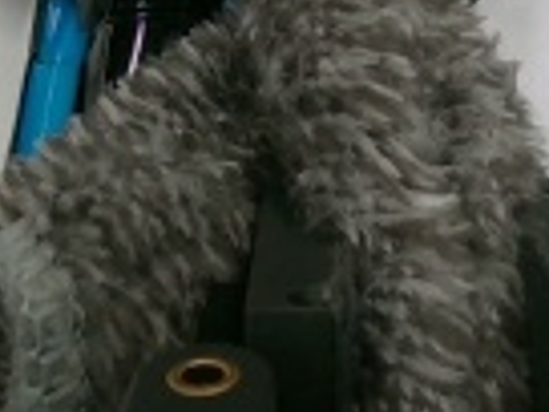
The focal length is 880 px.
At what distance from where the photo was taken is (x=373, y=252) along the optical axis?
0.272 feet

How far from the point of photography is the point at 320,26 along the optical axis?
0.09 meters

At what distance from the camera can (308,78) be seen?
8.8cm

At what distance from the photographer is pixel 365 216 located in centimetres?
8.4

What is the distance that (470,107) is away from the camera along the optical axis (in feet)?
0.29

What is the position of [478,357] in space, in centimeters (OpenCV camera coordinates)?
(1.9, 1.4, 8.0)

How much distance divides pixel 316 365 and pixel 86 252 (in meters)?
0.03

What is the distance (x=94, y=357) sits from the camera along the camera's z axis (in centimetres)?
9.3

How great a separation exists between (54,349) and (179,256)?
16 mm

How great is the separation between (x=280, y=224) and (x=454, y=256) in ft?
0.06

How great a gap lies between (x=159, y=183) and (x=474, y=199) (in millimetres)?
33

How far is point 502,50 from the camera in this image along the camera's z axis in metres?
0.16

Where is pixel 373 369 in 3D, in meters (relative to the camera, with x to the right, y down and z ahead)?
(0.009, 0.015, 0.080)

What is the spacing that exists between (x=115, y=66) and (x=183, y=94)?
0.04m

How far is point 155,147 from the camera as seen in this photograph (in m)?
0.10

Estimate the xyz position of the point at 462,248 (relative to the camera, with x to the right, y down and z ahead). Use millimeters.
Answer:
(18, 4, 84)

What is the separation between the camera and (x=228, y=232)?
0.09 m
